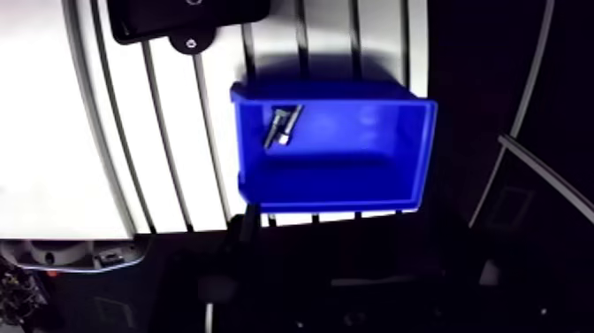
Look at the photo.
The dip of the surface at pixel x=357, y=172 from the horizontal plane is 84°.
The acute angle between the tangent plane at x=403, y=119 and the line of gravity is 1°.
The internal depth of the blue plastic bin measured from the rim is 7 cm.
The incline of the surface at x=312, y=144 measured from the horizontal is 2°.
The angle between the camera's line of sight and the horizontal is 62°.
